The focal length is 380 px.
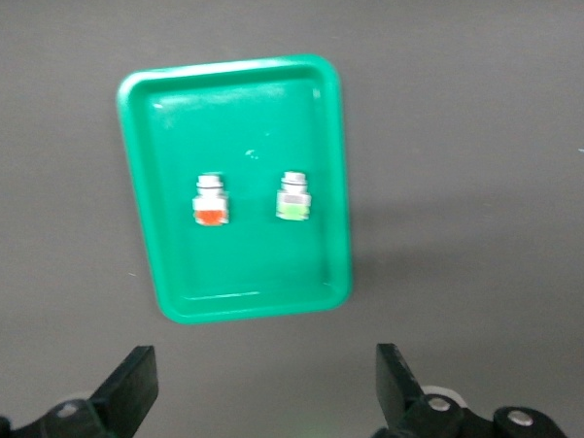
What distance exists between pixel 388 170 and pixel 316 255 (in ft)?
0.502

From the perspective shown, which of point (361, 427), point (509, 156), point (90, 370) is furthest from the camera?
point (361, 427)

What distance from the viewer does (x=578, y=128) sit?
50.4 cm

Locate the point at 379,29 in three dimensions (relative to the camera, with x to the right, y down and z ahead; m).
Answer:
(0.108, -0.233, 0.466)

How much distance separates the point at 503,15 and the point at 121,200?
1.775 ft

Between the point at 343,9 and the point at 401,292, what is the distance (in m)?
0.388

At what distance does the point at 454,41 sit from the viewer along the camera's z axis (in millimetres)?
473

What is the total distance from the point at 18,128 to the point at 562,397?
90.1cm

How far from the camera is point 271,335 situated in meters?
0.560

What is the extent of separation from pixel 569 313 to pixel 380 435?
0.642m

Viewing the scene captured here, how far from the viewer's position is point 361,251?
0.534m

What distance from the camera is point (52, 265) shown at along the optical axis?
0.519 meters

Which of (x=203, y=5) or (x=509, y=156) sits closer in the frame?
(x=203, y=5)

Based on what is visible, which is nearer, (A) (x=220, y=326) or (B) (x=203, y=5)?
(B) (x=203, y=5)

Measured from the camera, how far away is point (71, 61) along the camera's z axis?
0.459 metres

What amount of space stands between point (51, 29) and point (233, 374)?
0.520 m

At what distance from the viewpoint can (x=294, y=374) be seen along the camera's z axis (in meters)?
0.578

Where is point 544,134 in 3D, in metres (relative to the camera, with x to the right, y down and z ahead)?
(0.339, -0.114, 0.504)

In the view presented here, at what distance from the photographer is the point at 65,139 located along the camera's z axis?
480mm

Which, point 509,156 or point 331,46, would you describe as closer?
point 331,46

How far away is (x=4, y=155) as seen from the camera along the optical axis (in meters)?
0.481

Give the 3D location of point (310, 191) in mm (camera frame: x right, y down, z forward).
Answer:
(25, -36, 510)

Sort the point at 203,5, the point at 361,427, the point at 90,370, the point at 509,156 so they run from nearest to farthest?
1. the point at 203,5
2. the point at 509,156
3. the point at 90,370
4. the point at 361,427
